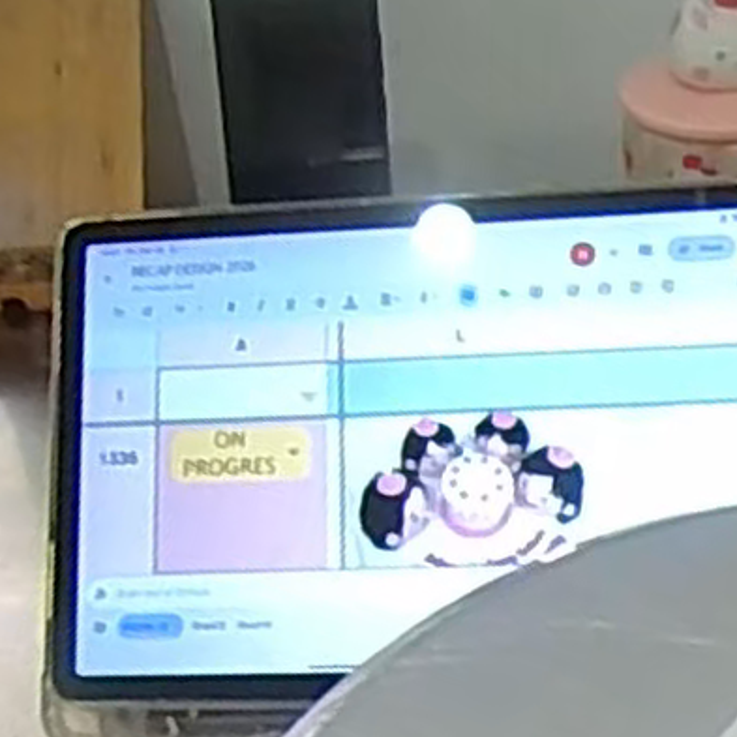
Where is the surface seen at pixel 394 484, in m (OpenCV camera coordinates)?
(0.009, 0.039, 0.457)

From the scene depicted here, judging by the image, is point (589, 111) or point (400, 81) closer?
point (400, 81)

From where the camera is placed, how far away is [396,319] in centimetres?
46.6

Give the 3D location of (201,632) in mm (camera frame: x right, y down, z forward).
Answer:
(-56, 89, 460)

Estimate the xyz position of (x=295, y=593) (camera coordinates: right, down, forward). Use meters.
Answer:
(-0.024, 0.075, 0.458)

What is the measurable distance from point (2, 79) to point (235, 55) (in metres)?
0.150

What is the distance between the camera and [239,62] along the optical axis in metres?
0.627

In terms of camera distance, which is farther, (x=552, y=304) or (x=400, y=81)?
(x=400, y=81)

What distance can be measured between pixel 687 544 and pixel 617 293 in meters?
0.152

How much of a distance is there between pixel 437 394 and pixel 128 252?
0.399ft

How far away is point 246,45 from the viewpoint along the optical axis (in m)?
0.626

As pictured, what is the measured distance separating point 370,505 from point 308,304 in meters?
0.072

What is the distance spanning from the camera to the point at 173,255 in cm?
48.2

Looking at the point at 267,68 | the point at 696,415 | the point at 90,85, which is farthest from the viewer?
the point at 90,85

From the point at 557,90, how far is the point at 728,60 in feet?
0.463

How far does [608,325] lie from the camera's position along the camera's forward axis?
1.482 ft

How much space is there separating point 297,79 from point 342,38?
0.092 ft

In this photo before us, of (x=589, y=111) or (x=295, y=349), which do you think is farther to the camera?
(x=589, y=111)

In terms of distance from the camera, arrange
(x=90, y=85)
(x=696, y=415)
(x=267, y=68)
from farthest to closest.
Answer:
(x=90, y=85)
(x=267, y=68)
(x=696, y=415)

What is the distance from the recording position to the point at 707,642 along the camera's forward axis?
0.945ft

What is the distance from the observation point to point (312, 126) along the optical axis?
63.0 centimetres

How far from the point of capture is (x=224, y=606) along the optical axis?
0.462 m

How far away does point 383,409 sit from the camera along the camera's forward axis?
0.463 metres
